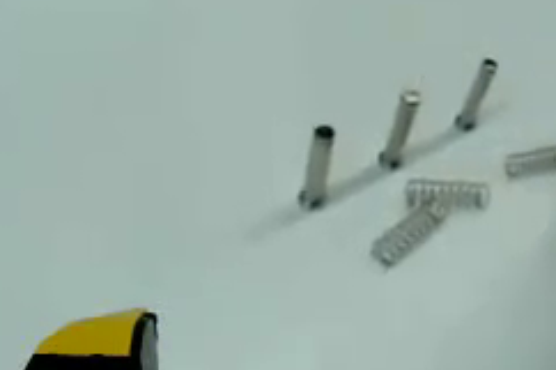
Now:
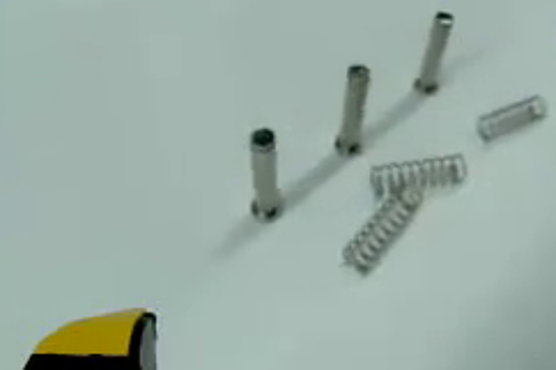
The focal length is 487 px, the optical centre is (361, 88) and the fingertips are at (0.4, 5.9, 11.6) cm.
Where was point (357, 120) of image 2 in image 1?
[401, 140]
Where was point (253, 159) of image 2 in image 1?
[311, 150]
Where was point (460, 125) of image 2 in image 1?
[490, 159]
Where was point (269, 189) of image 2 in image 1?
[319, 181]
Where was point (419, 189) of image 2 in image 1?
[446, 205]
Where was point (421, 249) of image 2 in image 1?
[441, 257]
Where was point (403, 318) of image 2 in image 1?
[415, 311]
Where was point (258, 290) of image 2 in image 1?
[292, 268]
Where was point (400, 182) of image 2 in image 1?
[431, 197]
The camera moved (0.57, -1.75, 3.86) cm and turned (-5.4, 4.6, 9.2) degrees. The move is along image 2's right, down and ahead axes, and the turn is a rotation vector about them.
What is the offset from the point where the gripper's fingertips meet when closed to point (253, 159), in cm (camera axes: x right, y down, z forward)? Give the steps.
In image 1: (311, 150)
Lens distortion: small
Corrected for the turn = (311, 150) rotated by (5.4, -4.6, -9.2) degrees = (279, 115)
Disparity in y = 115 - 159 = -44 px
Pixels from centre = 115 - 88 = 27 px
Depth = (focal length * move down - pixels from centre * move ahead) / disparity = (487 * (-1.75) - 27 * 3.86) / (-44) = (-852.25 - 104.22) / (-44) = -956.47 / (-44) = 21.7 cm
Right of the camera = (x - centre x) * depth / focal length = (253 - 361) * 21.7 / 487 = -4.8 cm
Down from the camera = (y - centre y) * depth / focal length = (159 - 88) * 21.7 / 487 = 3.2 cm
From the fingertips = (right, down, depth) - fingertips = (-4.8, 3.2, 21.7) - (0.4, 5.9, 11.6) = (-5.2, -2.7, 10.1) cm
Between the fingers? no
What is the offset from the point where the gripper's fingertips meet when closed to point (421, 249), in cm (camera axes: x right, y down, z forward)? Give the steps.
In image 1: (441, 257)
Lens distortion: small
Corrected for the turn = (441, 257) rotated by (5.4, -4.6, -9.2) degrees = (421, 194)
Disparity in y = 194 - 249 = -55 px
Pixels from centre = 194 - 88 = 106 px
Depth = (focal length * move down - pixels from centre * move ahead) / disparity = (487 * (-1.75) - 106 * 3.86) / (-55) = (-852.25 - 409.16) / (-55) = -1261.41 / (-55) = 22.9 cm
Right of the camera ~ 2.9 cm
Down from the camera ~ 7.9 cm
From the fingertips = (right, down, depth) - fingertips = (2.9, 7.9, 22.9) - (0.4, 5.9, 11.6) = (2.5, 2.0, 11.3) cm
Between the fingers? no
